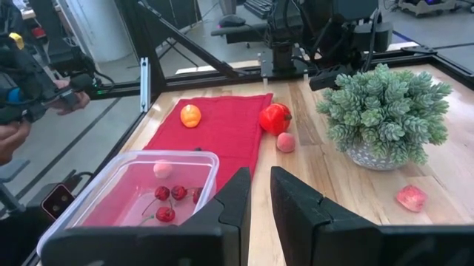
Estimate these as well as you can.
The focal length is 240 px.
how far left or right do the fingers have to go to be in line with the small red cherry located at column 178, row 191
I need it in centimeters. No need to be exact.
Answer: 10 centimeters left
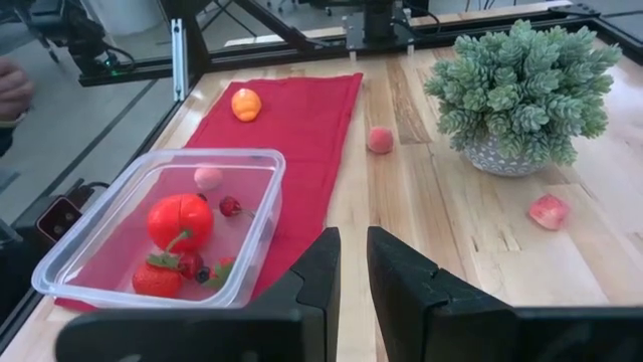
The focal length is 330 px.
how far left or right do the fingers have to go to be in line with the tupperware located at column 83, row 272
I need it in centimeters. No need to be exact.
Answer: 21 centimeters left
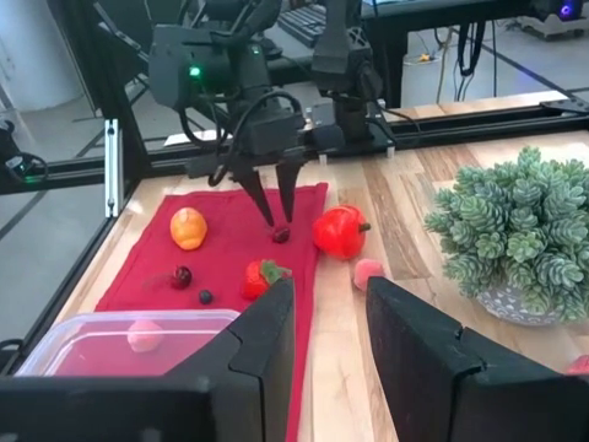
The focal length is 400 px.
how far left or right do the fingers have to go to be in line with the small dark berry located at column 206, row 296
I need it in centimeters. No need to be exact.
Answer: 10 centimeters left
